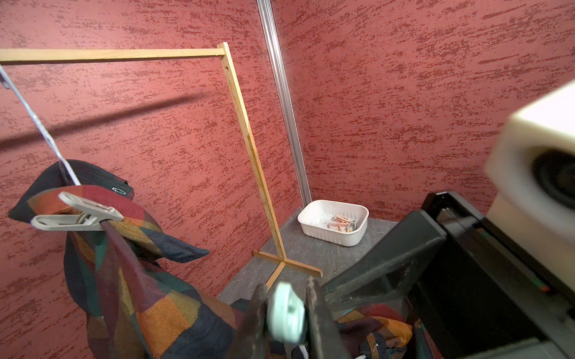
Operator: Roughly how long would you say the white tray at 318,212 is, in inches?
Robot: Approximately 9.9 inches.
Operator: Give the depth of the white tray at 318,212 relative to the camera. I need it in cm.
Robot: Its depth is about 84.7 centimeters.
